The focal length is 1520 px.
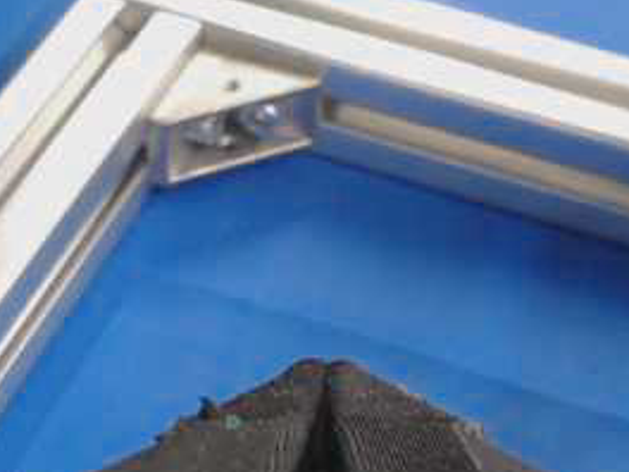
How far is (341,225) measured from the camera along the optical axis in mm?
328

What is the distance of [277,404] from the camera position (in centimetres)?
13.9

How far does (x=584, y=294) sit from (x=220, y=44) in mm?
95

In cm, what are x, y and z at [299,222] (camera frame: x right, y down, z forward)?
(-0.3, -0.3, 32.8)

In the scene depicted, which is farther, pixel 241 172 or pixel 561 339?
pixel 241 172

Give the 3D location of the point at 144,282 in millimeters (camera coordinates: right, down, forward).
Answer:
(-35, 10, 312)

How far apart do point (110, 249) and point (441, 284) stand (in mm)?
70

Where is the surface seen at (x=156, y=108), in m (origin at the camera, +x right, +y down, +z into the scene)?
(-0.033, -0.026, 0.318)

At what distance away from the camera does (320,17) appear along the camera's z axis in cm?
33.9

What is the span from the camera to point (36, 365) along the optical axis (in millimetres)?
294

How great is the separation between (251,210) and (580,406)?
0.08 meters

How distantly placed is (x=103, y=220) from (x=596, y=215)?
10.4 centimetres

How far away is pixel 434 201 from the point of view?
33.5cm

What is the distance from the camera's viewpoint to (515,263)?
1.061ft

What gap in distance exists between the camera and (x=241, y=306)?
309mm

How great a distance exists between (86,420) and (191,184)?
0.07 metres

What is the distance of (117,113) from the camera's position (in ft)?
1.02

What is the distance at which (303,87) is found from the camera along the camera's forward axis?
32.5 cm

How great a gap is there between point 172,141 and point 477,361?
0.261ft
